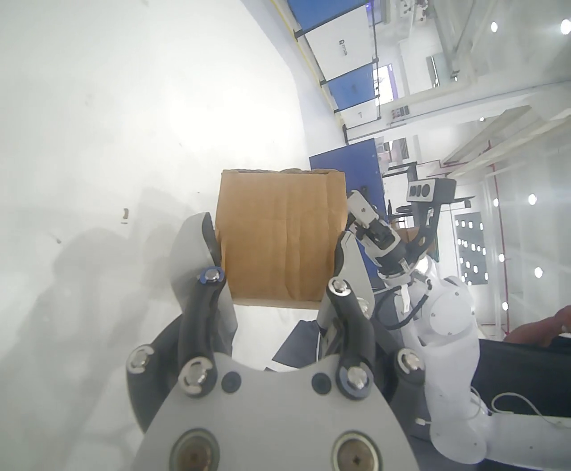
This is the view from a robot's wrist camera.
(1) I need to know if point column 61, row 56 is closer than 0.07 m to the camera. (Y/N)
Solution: N
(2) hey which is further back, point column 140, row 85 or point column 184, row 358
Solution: point column 140, row 85
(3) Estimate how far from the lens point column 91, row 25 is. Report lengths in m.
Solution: roughly 0.137 m
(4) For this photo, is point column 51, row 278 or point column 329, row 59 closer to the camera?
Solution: point column 51, row 278
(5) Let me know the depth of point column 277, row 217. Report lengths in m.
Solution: roughly 0.129 m
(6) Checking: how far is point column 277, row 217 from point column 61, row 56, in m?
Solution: roughly 0.175 m
